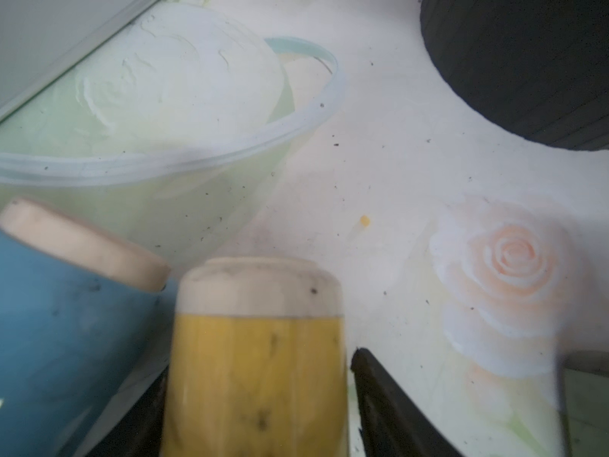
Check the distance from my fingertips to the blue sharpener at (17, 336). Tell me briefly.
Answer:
74 mm.
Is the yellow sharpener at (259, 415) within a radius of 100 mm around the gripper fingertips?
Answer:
yep
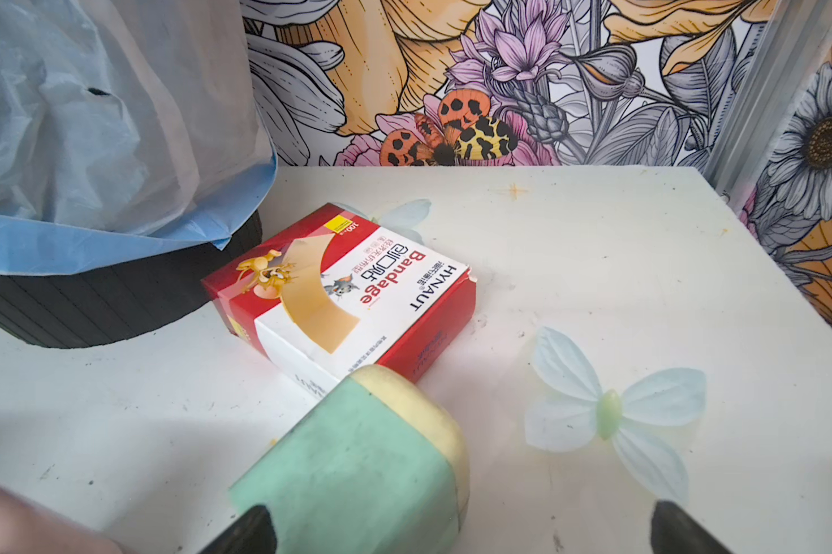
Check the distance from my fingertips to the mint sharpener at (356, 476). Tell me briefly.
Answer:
37 mm.
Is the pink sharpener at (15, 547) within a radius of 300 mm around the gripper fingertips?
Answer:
yep
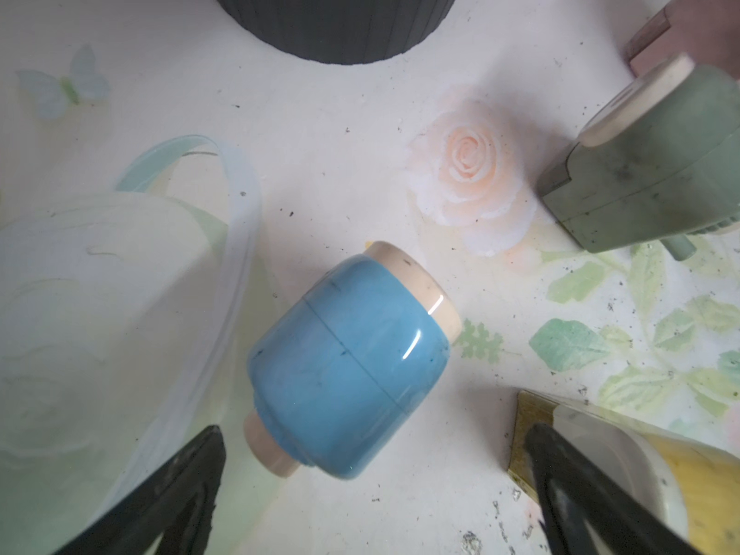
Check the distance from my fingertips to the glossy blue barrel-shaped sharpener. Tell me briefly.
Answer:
26 mm.
